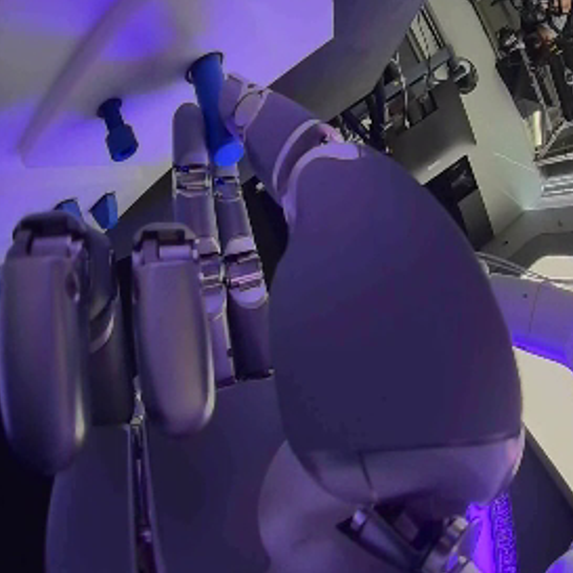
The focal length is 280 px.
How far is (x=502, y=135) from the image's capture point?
2399 mm

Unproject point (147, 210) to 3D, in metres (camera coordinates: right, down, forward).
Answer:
(-0.168, -0.068, 0.312)

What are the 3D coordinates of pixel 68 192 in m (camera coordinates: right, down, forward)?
(-0.133, -0.039, 0.137)

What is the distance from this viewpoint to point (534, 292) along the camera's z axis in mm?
333

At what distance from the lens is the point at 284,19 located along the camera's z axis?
0.435 feet

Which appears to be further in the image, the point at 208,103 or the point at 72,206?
the point at 72,206

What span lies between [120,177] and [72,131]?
0.081 metres

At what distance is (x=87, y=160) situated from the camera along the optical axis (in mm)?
123

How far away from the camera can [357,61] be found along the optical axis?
30.4 cm

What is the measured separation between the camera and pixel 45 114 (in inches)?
3.04

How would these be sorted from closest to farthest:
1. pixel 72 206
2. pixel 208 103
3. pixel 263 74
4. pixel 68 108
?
pixel 68 108, pixel 208 103, pixel 72 206, pixel 263 74

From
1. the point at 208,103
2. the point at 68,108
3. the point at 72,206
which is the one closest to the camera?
the point at 68,108

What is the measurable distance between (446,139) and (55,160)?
1.603m

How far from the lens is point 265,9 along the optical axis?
0.371ft

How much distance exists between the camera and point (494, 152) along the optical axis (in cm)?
247.3

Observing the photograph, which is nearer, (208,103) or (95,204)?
(208,103)

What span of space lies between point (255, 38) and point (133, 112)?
0.076m

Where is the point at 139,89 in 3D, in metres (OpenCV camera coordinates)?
(-0.068, -0.068, 0.103)

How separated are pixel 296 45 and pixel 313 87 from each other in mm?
134

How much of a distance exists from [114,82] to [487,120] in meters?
3.452

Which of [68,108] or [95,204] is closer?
[68,108]

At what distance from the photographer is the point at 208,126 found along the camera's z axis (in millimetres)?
117

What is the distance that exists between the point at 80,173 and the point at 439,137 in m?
1.567
